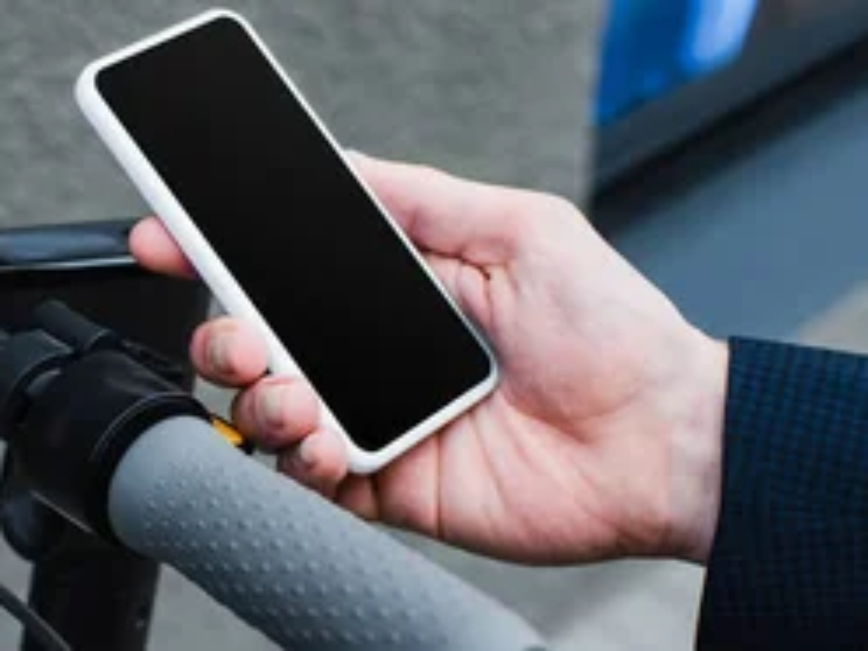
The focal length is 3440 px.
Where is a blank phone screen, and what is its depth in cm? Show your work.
Position in the image: (295, 229)
Edges: (155, 47), (432, 411)
Apparent span = √((432 - 155)² + (411 - 47)²) = 457 px
Real span ≈ 13.6 cm
Depth = focal length · real span / apparent span = 3440 · 13.6 / 457 = 102.4 cm
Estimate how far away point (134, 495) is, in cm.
80.6
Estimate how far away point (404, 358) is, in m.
1.062
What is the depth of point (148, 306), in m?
0.936
